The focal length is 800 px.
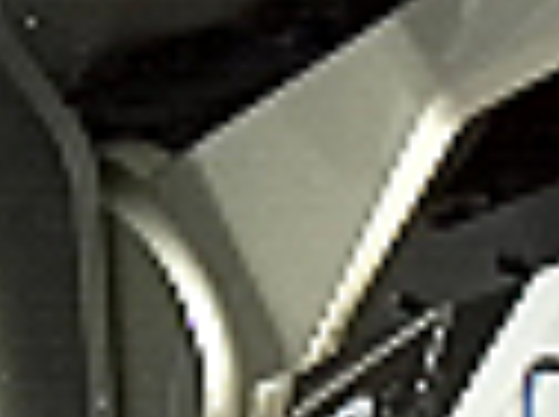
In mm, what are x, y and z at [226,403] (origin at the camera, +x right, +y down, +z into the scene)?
(-18, 64, 261)

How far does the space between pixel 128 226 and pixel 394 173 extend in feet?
0.28

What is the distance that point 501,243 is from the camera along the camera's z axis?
275mm

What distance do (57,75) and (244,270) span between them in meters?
0.12

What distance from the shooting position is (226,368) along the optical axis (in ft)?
0.84

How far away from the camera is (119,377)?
0.963ft

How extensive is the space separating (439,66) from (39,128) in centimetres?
11.7

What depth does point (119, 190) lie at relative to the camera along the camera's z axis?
260mm

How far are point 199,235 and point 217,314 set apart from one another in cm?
2.6

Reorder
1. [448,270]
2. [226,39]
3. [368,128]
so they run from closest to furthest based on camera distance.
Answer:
[368,128] < [448,270] < [226,39]

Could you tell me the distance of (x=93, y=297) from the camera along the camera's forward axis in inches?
10.40

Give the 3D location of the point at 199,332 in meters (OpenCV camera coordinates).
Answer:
(-0.025, 0.039, 0.251)

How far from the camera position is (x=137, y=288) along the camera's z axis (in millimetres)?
266

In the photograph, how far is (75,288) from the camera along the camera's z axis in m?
0.26

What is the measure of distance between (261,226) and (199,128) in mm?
58

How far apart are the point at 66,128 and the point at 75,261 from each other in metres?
0.04

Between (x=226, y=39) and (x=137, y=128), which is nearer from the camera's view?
(x=137, y=128)

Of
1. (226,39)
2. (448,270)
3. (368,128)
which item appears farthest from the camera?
(226,39)

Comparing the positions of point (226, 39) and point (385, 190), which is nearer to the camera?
point (385, 190)

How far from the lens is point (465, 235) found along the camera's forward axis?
0.28m

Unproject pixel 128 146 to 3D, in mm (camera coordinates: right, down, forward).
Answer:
(-52, -22, 274)

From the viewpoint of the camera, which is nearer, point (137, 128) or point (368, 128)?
point (368, 128)

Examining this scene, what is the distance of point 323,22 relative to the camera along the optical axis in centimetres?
40.4
